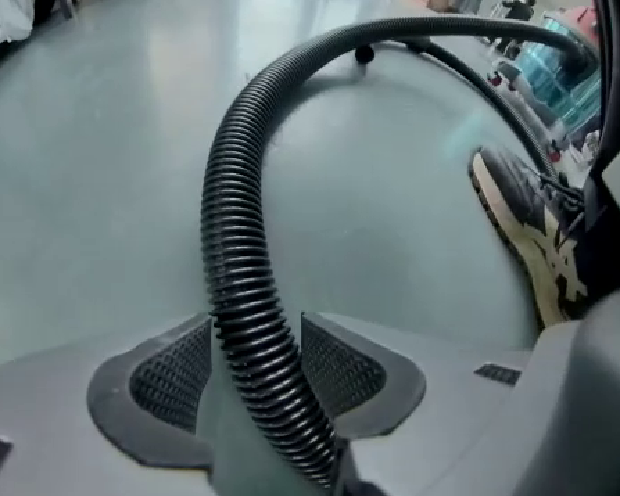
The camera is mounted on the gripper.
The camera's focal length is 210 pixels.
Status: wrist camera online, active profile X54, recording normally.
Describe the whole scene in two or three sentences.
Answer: A ribbed black hose runs from between the gripper's dark, textured pads and curves over a smooth grey-green floor toward a translucent blue-green container. Someone wearing a dark shoe with a pale sole is standing nearby.
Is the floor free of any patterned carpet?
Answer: Yes, it's smooth and plain.
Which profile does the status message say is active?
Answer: The active profile is X54.
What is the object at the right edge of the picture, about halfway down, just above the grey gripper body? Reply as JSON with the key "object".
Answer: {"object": "shoe"}
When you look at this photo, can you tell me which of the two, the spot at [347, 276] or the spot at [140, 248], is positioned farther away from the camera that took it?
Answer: the spot at [347, 276]
